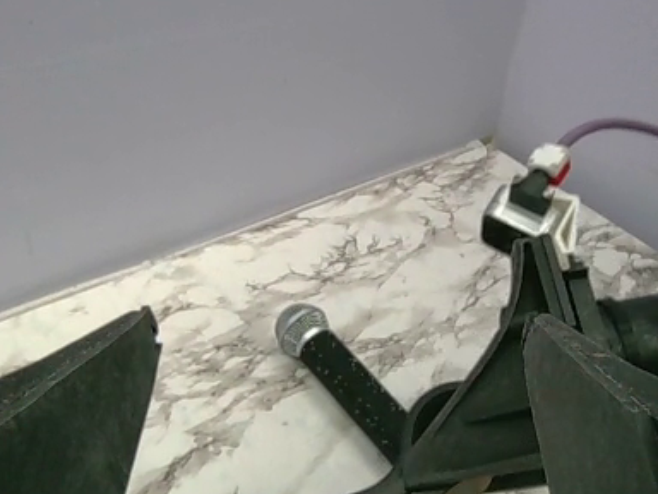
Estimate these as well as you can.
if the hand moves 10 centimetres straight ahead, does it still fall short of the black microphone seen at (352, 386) yes
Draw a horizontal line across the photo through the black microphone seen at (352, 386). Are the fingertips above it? yes
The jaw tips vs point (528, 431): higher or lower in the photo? higher
